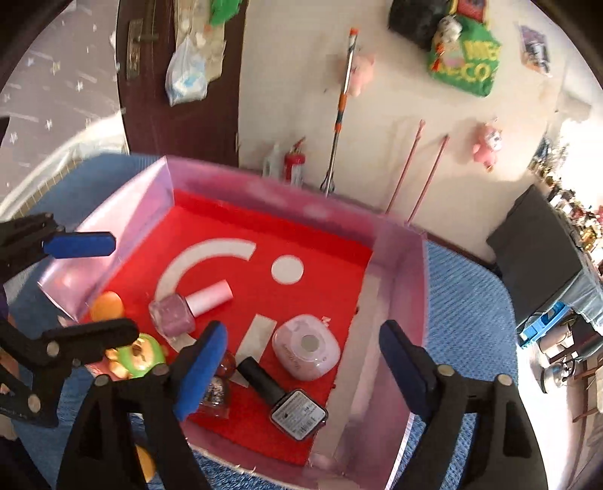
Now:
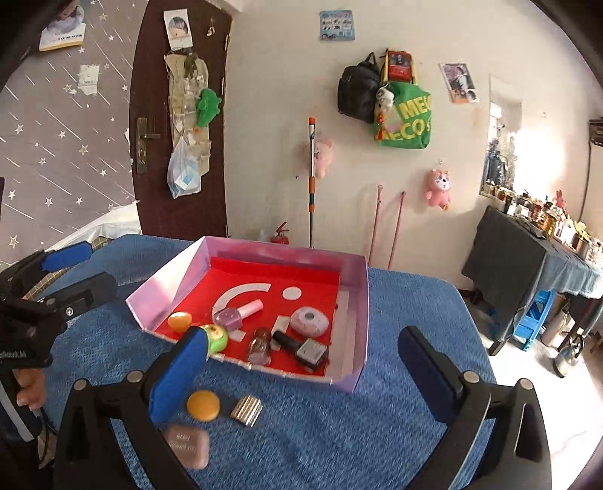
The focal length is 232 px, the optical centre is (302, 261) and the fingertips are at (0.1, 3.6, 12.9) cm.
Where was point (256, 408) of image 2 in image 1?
out of view
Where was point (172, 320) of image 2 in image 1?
[96, 309]
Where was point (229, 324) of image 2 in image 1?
[170, 329]
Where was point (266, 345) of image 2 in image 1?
[223, 388]
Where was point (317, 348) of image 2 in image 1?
[308, 412]
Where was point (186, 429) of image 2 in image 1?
out of view
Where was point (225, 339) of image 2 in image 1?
[161, 360]
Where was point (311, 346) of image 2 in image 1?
[299, 406]
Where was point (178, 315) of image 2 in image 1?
[106, 299]
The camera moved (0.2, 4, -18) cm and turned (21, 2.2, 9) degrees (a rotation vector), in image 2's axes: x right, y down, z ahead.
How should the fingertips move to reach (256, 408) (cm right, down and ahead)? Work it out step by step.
In image 1: out of view, so can't triangulate
Estimated depth ≈ 19.9 cm
Right of the camera ≈ -4.7 cm
Down from the camera ≈ 15.0 cm
Offset = (right, down, depth) - fingertips = (-4.7, 15.0, 19.9) - (0.1, 3.6, 12.9) = (-4.8, 11.4, 7.0) cm
If I closed now, would that point be between the fingertips? no
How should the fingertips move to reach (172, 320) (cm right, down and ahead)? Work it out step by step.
In image 1: (96, 309)
Lens distortion: too large to triangulate
Estimated depth ≈ 29.4 cm
Right of the camera ≈ -19.1 cm
Down from the camera ≈ 8.7 cm
Offset = (right, down, depth) - fingertips = (-19.1, 8.7, 29.4) - (0.1, 3.6, 12.9) = (-19.2, 5.1, 16.5) cm
If I closed now, would that point be between the fingertips? no
